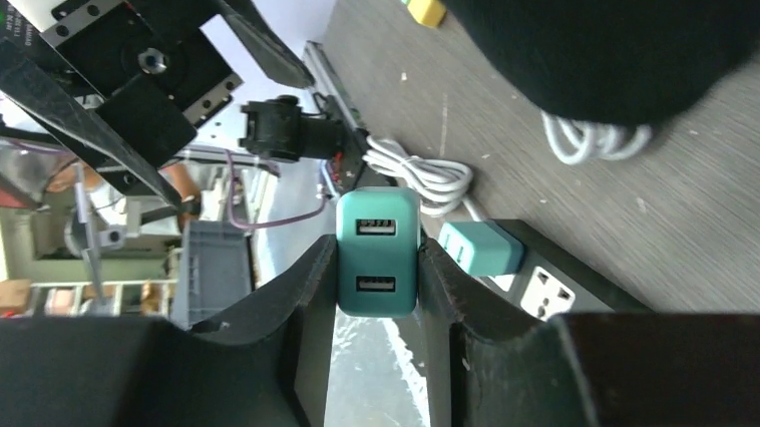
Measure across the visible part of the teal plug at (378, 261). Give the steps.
Physical size ≈ 4.0 cm
Edge pixels: (378, 186), (378, 316)
Size in pixels = 316 - 186 = 130 px
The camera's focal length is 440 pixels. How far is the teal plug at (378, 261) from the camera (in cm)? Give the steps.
Depth = focal length × physical size / size in pixels = 440 × 4.0 / 130 = 13.5 cm
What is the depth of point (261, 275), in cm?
111.4
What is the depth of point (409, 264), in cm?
13.3
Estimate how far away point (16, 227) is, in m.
3.477
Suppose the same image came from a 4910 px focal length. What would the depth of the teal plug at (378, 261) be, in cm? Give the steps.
Depth = focal length × physical size / size in pixels = 4910 × 4.0 / 130 = 151.1 cm
